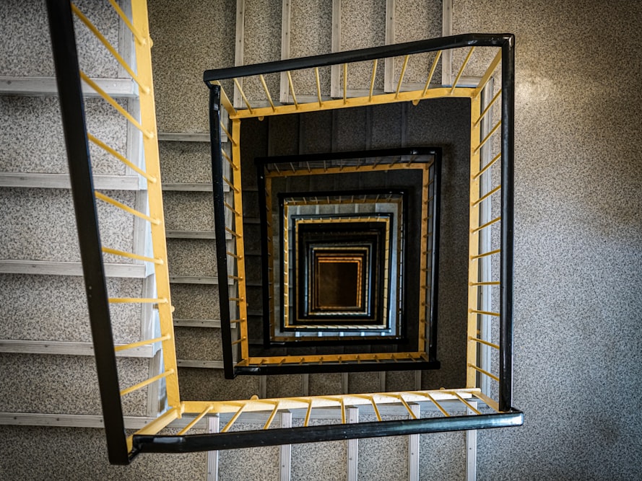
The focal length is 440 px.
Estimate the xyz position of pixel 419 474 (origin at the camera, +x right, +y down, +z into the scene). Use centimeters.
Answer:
(53, 126, 232)

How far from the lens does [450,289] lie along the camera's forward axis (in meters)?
3.28

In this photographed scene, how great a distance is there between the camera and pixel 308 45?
2.70 metres

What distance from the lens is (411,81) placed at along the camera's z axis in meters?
2.54

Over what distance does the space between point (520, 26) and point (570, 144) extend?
76cm

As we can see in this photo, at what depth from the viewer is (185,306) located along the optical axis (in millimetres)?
2992

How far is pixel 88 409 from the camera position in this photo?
2.13 metres

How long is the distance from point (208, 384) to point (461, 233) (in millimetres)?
2241

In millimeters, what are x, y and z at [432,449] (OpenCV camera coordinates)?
(599, 1119, 2311)

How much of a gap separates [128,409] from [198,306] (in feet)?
3.05

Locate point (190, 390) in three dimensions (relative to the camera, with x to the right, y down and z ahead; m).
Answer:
(-0.99, 1.14, 3.33)

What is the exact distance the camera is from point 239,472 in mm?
2280

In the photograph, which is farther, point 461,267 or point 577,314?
point 461,267

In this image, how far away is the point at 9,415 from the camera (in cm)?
211

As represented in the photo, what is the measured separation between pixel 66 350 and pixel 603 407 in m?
2.85

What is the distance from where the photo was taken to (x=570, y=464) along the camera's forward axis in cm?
244

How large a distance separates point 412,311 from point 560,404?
1.53m

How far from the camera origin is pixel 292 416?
2217 mm

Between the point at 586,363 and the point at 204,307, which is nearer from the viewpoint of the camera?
the point at 586,363

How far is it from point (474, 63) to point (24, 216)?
8.22ft
